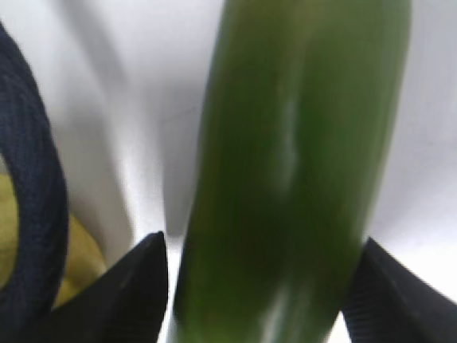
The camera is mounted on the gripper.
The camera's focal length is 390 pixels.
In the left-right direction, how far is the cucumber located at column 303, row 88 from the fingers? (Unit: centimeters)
The arm's lateral step to align the jaws with the cucumber located at column 303, row 88 is 1.2 cm right.
